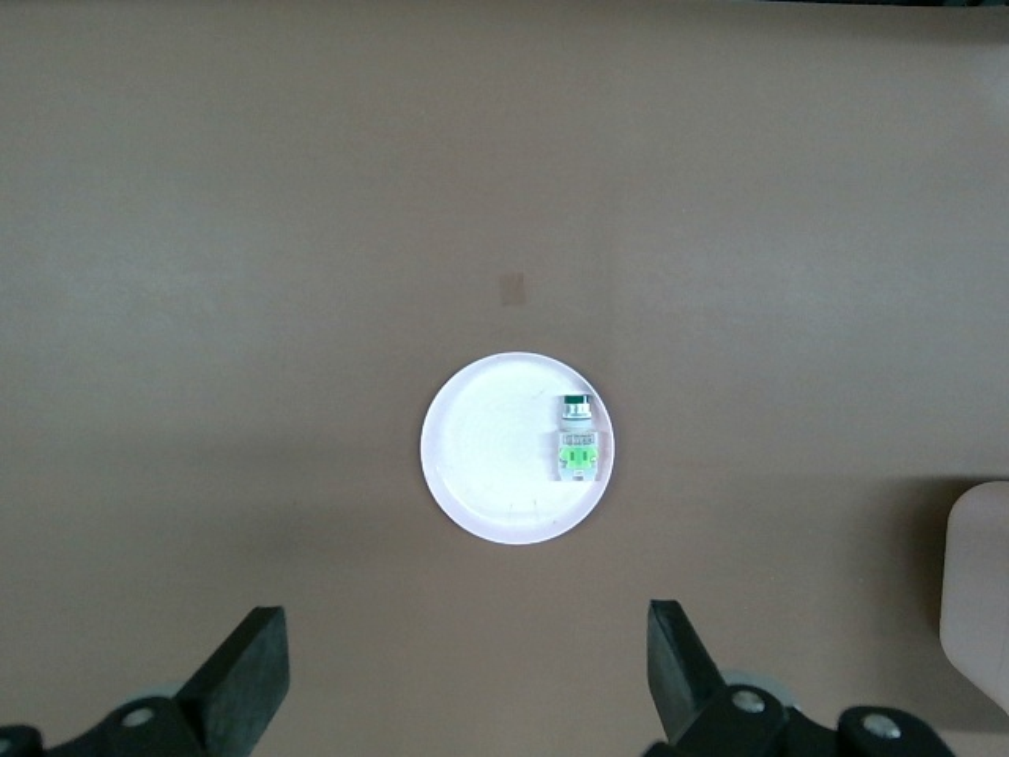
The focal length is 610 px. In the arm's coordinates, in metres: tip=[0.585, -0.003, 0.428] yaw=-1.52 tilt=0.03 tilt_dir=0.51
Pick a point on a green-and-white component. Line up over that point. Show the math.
Green-and-white component: pixel (576, 442)
Spot straight below the gripper: (505, 421)
Gap right in the picture: about 0.065 m
Gap up in the picture: about -0.016 m
Picture right, in the arm's axes = (cos(yaw), sin(yaw)) = (cos(-1.52), sin(-1.52)) = (0.051, -0.999)
Picture up, in the arm's axes = (-sin(yaw), cos(yaw)) = (0.999, 0.051)
Move = gap right * picture right + gap up * picture up = 0.065 * (0.051, -0.999) + (-0.016) * (0.999, 0.051) = (-0.013, -0.066) m
Goal = tip + move = (0.585, -0.003) + (-0.013, -0.066) = (0.572, -0.069) m
Distance to move = sqrt((-0.013)^2 + (-0.066)^2) = 0.067 m
Lined up before the move (within 0.02 m)? 0.067 >= 0.02, so no
